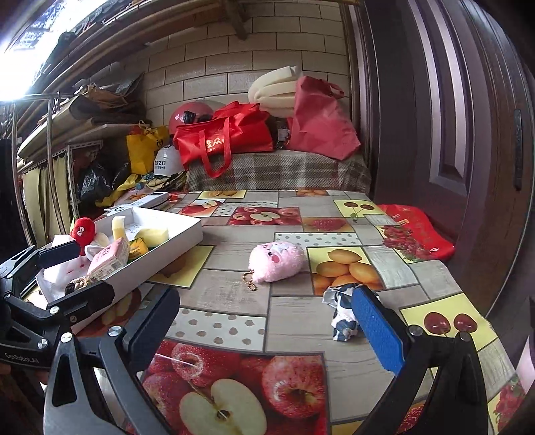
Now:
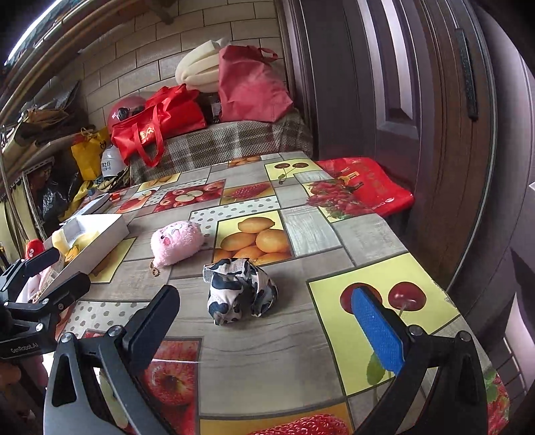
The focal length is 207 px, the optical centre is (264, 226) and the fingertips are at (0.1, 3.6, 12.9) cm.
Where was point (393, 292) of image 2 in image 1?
[456, 320]
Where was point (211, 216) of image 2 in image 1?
[297, 241]
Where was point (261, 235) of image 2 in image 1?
[353, 267]
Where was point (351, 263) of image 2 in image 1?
[427, 297]
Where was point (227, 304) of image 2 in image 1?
[355, 321]
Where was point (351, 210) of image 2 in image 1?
[420, 255]
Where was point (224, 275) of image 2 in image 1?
[350, 297]
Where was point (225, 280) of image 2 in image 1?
[350, 301]
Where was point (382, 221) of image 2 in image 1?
[443, 266]
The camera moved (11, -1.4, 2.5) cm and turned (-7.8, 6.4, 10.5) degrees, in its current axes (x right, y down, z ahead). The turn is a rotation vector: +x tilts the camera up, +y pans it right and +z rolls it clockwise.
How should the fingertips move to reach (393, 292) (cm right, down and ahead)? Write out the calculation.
Match in image 1: (456, 320)
Lens distortion: too large to triangulate
Depth by eye ≈ 16.2 cm
Right of the camera ≈ 12.2 cm
Down from the camera ≈ 6.3 cm
Offset = (right, down, depth) - fingertips = (12.2, 6.3, 16.2) - (0.1, 3.6, 12.9) = (12.1, 2.7, 3.3) cm
Would closing now pinch that exact spot? no
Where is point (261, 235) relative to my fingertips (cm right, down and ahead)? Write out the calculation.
Match in image 1: (353, 267)
Lens distortion: too large to triangulate
Depth by eye ≈ 28.0 cm
Right of the camera = (x - centre x) * depth / focal length = (261 - 264) * 28.0 / 207 = -0.4 cm
Down from the camera = (y - centre y) * depth / focal length = (235 - 226) * 28.0 / 207 = 1.2 cm
Offset = (right, down, depth) - fingertips = (-0.4, 1.2, 28.0) - (0.1, 3.6, 12.9) = (-0.5, -2.4, 15.1) cm
Would closing now pinch that exact spot? no
